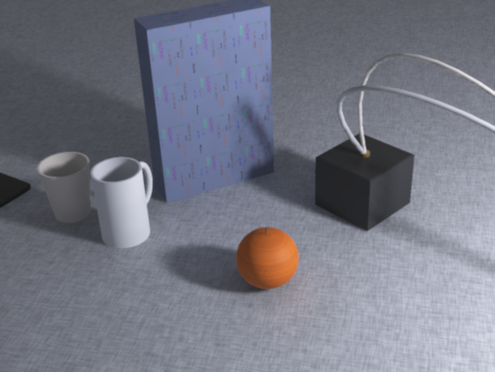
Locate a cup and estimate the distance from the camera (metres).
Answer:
(69, 188), 1.063 metres

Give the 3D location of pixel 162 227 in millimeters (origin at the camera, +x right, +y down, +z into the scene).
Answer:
(-126, 61, 1084)

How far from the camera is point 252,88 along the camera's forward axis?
43.64 inches

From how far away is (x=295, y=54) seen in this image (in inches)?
64.16

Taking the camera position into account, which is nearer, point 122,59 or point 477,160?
point 477,160

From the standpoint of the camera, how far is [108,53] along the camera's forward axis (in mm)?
1678

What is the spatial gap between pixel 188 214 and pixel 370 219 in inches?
10.77

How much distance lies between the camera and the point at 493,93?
2.885 ft

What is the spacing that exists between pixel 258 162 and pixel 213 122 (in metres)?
0.117

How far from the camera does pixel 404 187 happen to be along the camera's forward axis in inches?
42.58

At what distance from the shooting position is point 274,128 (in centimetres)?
133.6

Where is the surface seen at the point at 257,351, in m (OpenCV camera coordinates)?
(0.011, 0.194, 0.861)

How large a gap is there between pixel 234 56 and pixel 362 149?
230 mm

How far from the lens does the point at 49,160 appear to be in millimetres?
1102

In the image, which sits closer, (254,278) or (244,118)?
(254,278)

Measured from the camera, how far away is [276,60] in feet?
5.274

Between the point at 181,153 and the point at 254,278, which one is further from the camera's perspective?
the point at 181,153

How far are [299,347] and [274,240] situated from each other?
13.8 centimetres
